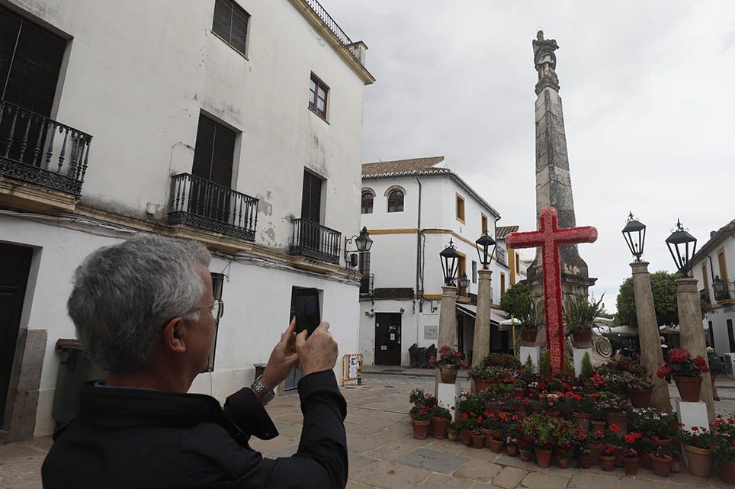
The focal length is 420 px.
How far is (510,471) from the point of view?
4.68 metres

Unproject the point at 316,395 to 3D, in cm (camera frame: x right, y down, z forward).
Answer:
(-15, 44, 124)

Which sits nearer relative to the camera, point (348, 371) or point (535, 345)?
point (535, 345)

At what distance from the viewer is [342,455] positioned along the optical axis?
1169mm

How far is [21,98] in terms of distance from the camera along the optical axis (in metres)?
5.97

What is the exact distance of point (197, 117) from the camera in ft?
27.1

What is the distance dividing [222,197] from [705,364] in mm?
8237

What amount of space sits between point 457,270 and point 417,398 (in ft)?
44.4

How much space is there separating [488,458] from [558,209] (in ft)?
19.6

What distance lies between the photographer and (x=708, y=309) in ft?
61.7

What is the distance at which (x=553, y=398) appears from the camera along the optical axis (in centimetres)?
544

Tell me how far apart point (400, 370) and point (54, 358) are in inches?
522

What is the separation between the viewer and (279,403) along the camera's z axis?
8.88 meters

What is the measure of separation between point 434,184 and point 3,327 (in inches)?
668

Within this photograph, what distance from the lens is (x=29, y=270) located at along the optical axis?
6.03 metres

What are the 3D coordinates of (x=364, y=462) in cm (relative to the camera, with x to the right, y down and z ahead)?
(-1, 260, 502)

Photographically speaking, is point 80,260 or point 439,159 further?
point 439,159

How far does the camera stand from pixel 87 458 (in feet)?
3.19

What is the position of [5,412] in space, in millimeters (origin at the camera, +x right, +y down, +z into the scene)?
(-4616, 2148, 5668)

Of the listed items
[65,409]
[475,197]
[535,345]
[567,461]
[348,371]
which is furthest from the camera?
[475,197]

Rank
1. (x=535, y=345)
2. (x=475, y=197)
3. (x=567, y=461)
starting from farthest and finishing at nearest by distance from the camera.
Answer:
(x=475, y=197), (x=535, y=345), (x=567, y=461)

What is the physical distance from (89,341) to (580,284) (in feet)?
31.7
